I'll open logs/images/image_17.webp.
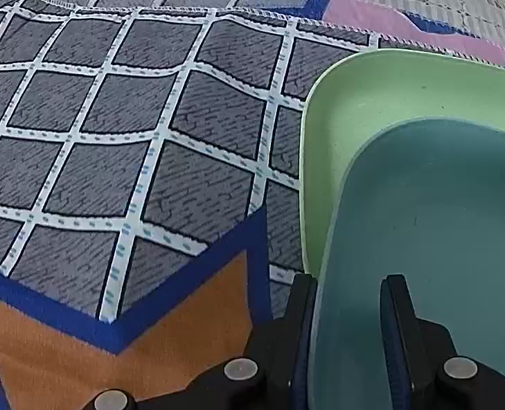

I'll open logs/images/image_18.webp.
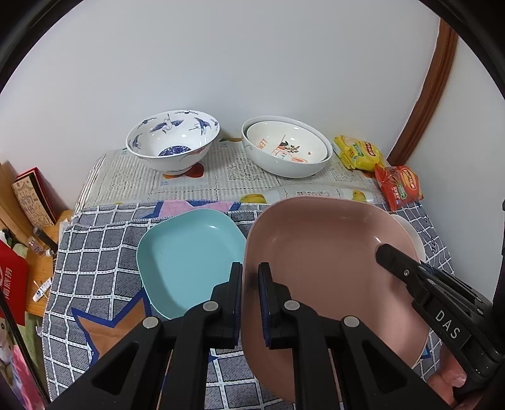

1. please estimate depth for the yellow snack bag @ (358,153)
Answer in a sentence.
It's roughly 17 inches from the lens.
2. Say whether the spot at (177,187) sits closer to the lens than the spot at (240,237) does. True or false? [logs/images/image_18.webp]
False
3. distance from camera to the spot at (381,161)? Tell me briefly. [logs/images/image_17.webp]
Depth: 5 inches.
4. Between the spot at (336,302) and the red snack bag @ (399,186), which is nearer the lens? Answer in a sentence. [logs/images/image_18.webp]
The nearer one is the spot at (336,302).
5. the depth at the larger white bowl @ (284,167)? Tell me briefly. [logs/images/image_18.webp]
Roughly 13 inches from the viewpoint.
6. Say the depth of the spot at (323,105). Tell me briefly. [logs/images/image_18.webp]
Depth: 17 inches.
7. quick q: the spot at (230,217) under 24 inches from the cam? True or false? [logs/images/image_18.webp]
True
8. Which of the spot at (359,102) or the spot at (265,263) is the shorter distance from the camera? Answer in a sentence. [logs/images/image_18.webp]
The spot at (265,263) is closer to the camera.
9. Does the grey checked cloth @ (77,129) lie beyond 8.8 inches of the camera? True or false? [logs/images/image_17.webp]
False
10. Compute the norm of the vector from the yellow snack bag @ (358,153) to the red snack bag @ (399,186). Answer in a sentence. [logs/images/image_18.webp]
They're about 5 inches apart.
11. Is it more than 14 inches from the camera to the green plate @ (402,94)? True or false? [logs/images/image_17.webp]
False
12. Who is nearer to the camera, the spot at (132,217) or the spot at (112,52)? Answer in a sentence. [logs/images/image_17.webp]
The spot at (132,217) is the nearer one.
